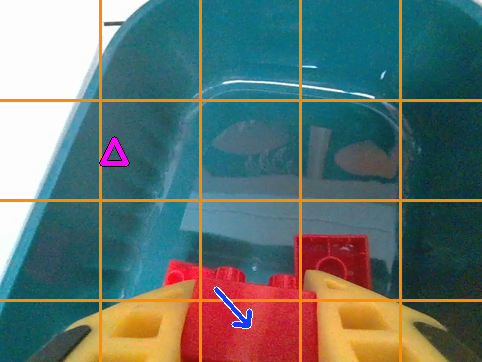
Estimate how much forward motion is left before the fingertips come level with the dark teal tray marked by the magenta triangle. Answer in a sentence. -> For the fingertips to be even with the dark teal tray marked by the magenta triangle, the arm must advance 6.9 centimetres.
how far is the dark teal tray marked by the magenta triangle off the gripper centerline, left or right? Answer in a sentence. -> Lining my fingers up with the dark teal tray marked by the magenta triangle takes a sideways move of 6.5 centimetres left.
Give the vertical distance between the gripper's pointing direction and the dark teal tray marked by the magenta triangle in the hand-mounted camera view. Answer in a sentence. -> The gripper-frame vertical offset from the gripper line to the dark teal tray marked by the magenta triangle comes out to 2.2 centimetres up.
